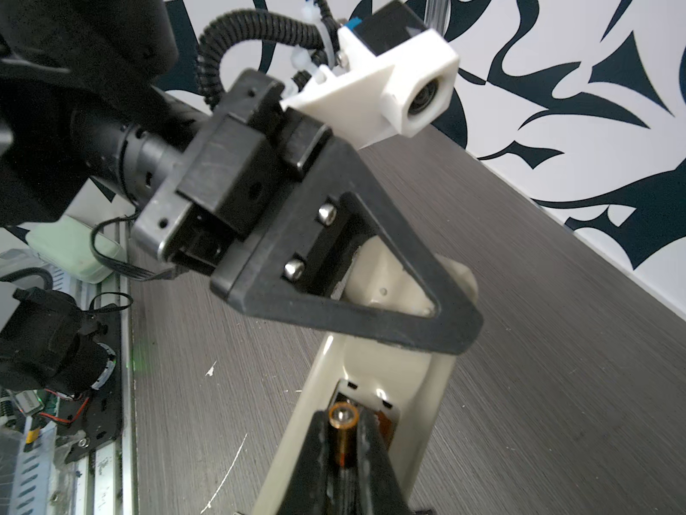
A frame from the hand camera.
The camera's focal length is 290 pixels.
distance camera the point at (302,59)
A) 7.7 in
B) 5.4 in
B) 5.4 in
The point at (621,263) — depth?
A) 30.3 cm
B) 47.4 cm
B) 47.4 cm
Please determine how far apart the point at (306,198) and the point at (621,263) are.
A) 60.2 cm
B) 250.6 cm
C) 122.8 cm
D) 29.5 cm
A) 60.2 cm
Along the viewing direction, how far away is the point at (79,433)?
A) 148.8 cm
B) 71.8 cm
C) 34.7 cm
C) 34.7 cm
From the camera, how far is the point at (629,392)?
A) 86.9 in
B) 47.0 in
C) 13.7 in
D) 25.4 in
C) 13.7 in
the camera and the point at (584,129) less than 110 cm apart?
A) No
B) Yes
B) Yes
